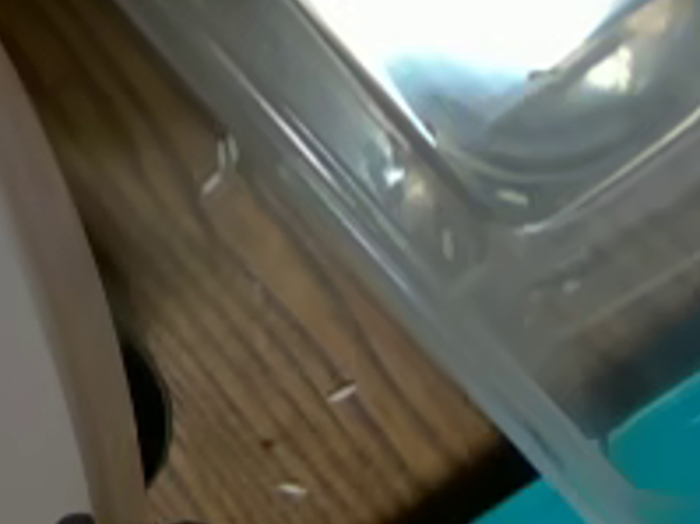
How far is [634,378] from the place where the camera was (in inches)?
10.72

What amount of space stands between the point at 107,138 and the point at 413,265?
7.2 centimetres

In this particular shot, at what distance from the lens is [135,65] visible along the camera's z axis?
0.23 m

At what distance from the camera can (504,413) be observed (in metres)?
0.27

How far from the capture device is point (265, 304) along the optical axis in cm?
25.5

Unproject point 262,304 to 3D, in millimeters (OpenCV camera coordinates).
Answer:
(-20, 9, 254)

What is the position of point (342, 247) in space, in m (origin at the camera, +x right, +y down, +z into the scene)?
(-0.002, -0.003, 0.252)

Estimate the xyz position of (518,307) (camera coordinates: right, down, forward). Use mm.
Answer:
(35, 9, 262)

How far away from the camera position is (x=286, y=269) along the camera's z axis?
25.2cm

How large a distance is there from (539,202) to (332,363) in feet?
0.19

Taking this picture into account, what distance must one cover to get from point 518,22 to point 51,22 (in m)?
0.09

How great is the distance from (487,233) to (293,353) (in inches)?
1.95

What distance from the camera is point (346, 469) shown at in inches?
10.78

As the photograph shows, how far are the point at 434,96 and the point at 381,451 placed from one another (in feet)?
0.28

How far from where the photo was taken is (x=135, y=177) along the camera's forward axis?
238mm

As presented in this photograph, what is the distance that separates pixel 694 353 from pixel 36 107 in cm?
15.4

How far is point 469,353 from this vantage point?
266 mm

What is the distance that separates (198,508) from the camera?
27.3 cm
